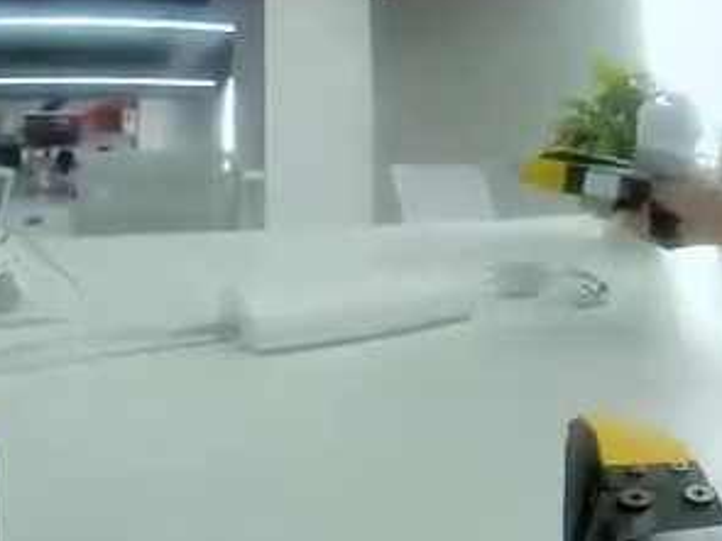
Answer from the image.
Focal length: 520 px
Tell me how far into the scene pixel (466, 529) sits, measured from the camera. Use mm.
177mm

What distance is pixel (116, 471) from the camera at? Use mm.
194mm

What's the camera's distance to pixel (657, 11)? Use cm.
192cm

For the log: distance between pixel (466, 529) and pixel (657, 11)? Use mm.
2542mm

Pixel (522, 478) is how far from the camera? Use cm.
21cm

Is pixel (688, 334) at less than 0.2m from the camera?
no

